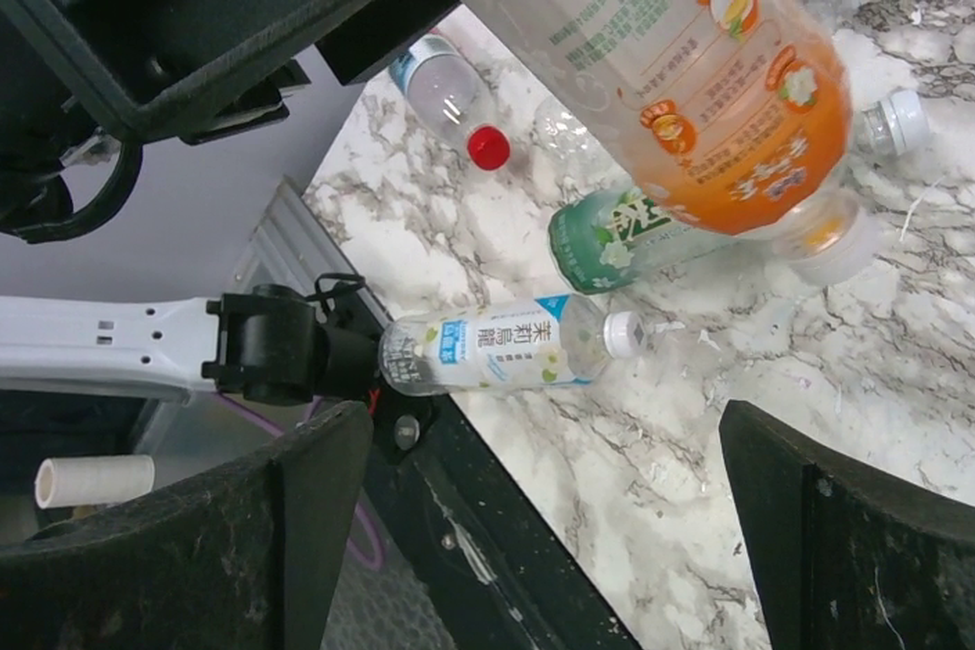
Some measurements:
<question>How much space is there between your fingertips and the blue label at (554, 304)? Roughly is fine. Spell it out.</question>
<answer>twenty-five centimetres</answer>
